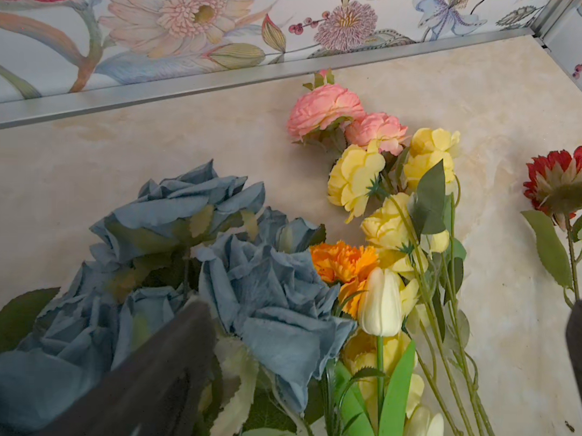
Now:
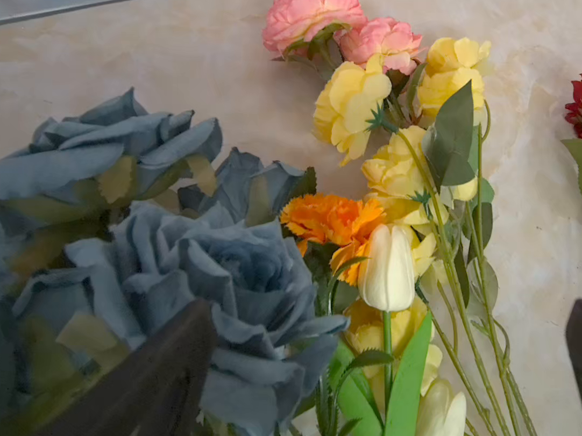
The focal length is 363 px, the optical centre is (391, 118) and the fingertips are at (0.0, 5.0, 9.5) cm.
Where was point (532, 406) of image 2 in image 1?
out of view
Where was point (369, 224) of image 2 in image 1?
[367, 267]
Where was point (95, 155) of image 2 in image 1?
[191, 202]
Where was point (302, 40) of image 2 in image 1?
[317, 128]
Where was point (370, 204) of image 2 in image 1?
[369, 249]
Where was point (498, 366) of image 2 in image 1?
[469, 391]
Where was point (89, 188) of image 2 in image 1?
[180, 227]
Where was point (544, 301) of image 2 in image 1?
[510, 348]
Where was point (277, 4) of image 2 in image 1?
[301, 102]
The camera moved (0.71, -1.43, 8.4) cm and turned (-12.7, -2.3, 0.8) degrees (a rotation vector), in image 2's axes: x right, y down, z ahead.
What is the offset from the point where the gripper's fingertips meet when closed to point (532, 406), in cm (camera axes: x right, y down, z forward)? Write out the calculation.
In image 1: out of view, so can't triangulate
Estimated depth: about 25.3 cm
Right of the camera: about 9.8 cm
Down from the camera: about 18.9 cm
Offset = (right, down, depth) - fingertips = (9.8, 18.9, 25.3) - (0.0, 5.0, 9.5) = (9.8, 13.9, 15.8) cm
Between the fingers? no
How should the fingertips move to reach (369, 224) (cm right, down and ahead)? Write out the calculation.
In image 1: (367, 267)
Lens distortion: small, but non-square pixels can throw off triangulation
Estimated depth: about 20.8 cm
Right of the camera: about -1.3 cm
Down from the camera: about 5.8 cm
Offset = (right, down, depth) - fingertips = (-1.3, 5.8, 20.8) - (0.0, 5.0, 9.5) = (-1.3, 0.8, 11.3) cm
Between the fingers? no
